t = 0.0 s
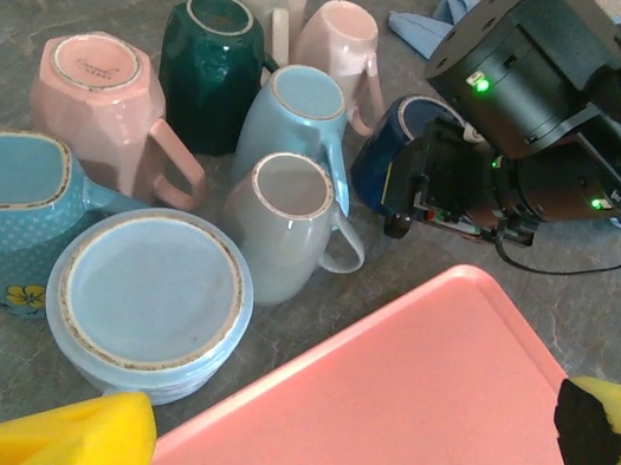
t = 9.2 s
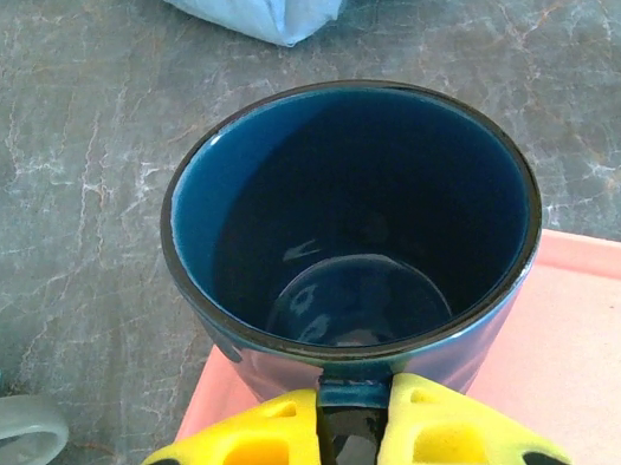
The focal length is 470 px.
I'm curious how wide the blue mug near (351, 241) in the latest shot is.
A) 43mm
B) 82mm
B
